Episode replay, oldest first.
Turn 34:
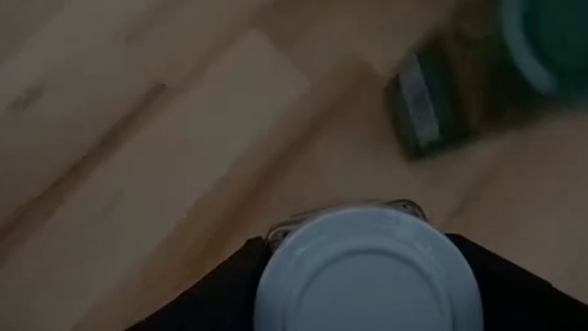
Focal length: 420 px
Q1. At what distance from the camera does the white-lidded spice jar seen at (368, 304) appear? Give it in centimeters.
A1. 7.9

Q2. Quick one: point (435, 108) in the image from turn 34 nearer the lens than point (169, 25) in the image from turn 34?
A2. yes

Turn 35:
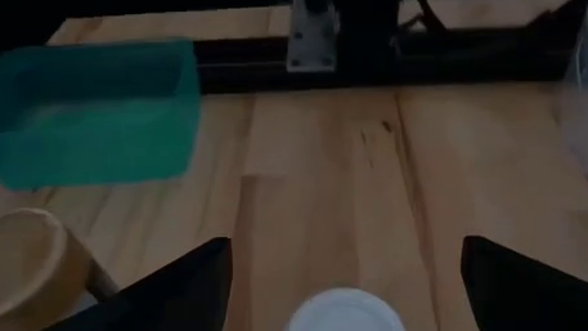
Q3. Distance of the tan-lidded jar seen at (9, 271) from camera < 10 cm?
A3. no

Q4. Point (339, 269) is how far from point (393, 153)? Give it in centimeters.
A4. 12.3

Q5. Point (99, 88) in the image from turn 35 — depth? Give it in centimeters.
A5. 43.9

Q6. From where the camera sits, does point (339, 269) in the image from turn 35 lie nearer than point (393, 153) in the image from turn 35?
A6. yes

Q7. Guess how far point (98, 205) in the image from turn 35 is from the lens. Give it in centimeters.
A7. 35.2

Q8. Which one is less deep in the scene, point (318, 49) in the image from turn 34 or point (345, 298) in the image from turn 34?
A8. point (345, 298) in the image from turn 34

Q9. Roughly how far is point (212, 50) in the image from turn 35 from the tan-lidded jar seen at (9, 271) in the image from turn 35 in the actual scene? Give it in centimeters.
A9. 34.2

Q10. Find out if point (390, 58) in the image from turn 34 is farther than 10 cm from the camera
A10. yes

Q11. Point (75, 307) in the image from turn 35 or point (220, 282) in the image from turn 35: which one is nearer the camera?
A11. point (220, 282) in the image from turn 35

